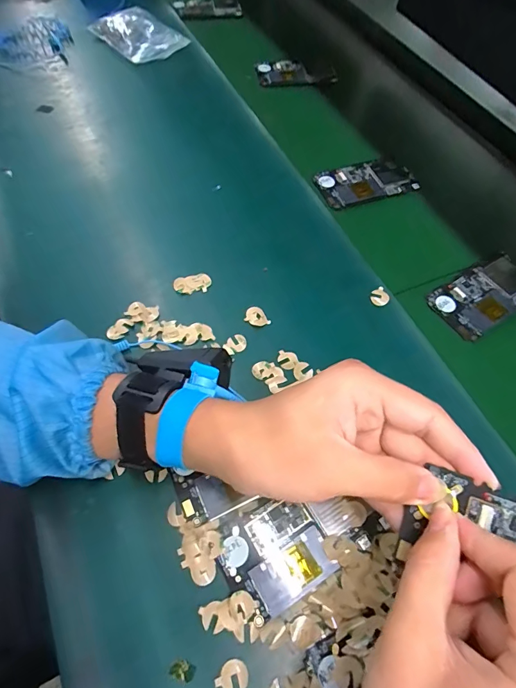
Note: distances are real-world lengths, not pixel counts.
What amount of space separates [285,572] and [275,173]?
0.420 metres

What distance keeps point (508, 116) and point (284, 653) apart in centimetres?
82.4

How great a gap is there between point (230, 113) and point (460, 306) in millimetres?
383

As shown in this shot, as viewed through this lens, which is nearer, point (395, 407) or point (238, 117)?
point (395, 407)

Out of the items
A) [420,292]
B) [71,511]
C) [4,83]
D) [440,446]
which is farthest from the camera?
[4,83]

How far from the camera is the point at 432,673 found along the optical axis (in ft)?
0.494

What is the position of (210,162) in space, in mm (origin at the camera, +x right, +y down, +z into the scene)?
(-59, -229, 494)

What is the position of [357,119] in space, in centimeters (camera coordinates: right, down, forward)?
(20.7, -46.7, 81.7)

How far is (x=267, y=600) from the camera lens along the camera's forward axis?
26.2cm

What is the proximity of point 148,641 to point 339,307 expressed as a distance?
0.307 metres

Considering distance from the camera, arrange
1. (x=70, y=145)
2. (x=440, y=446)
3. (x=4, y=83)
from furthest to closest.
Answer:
(x=4, y=83) > (x=70, y=145) > (x=440, y=446)

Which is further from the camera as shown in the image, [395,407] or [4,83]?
[4,83]

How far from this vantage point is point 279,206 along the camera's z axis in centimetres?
45.7

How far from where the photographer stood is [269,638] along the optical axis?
25.8 centimetres

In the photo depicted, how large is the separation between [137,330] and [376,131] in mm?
696

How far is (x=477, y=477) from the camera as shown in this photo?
0.682ft

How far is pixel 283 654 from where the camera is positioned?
0.254m

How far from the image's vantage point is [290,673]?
0.817 ft

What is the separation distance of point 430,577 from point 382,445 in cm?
6.8

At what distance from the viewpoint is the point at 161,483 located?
0.303 meters

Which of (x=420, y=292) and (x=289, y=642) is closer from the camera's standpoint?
(x=289, y=642)

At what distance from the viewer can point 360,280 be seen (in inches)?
15.93

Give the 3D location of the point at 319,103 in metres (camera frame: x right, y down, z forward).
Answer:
(0.099, -0.386, 0.630)
